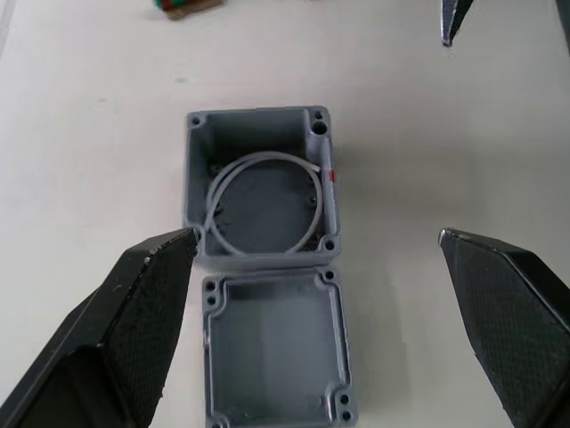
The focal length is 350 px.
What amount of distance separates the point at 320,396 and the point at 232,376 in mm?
42

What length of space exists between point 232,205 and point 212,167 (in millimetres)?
29

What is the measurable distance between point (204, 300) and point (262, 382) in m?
0.047

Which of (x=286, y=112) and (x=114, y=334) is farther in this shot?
(x=286, y=112)

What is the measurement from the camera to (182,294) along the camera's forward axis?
0.284ft

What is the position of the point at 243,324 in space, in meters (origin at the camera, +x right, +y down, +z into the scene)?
(-0.021, 0.055, 0.172)

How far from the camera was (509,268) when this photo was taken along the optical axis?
0.071 m

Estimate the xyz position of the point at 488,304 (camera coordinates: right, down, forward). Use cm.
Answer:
(4.5, 2.0, 7.7)

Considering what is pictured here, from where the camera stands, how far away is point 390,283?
17.7 cm

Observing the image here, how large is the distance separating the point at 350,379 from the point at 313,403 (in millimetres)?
25

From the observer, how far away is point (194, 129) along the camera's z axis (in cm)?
17.7

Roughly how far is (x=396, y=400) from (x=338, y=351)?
3.8 cm

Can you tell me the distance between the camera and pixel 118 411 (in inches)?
2.45

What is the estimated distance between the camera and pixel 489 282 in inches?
3.05

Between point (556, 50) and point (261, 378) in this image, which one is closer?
point (261, 378)

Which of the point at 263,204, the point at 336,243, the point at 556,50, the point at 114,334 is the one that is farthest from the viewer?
the point at 556,50

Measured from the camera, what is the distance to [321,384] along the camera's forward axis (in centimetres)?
16.3

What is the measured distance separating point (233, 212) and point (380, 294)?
0.086 meters

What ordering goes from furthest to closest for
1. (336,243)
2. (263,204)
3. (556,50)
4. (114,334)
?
1. (556,50)
2. (263,204)
3. (336,243)
4. (114,334)

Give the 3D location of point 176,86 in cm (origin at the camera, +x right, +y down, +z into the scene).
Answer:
(-7.0, -8.1, 22.4)

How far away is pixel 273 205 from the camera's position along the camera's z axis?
18.6 centimetres

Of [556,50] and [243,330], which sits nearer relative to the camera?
[243,330]

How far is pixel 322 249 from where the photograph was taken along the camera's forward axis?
0.507 feet
